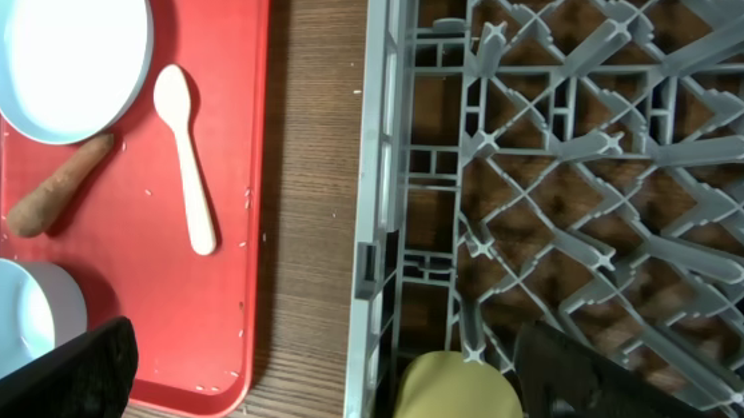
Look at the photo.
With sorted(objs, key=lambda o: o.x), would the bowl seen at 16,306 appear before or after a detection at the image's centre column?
before
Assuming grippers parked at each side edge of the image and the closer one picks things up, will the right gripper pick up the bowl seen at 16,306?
no
